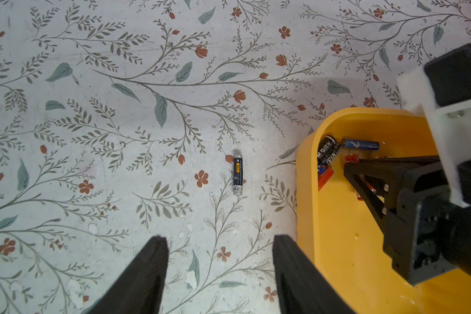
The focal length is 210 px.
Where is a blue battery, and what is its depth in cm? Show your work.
Position in the image: (349, 143)
Endpoints: (340, 143), (379, 146)
Size in the image = sqrt((379 - 340)^2 + (146 - 143)^2) = 39 px
Actual size: about 4.6 cm
Distance from the camera = focal length * actual size / size in the image = 210 * 4.6 / 39 = 24.8 cm
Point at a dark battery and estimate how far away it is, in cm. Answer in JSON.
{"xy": [328, 143], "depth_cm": 24.3}
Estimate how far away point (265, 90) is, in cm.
26.7
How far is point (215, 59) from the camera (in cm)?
27.1
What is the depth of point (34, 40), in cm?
25.9
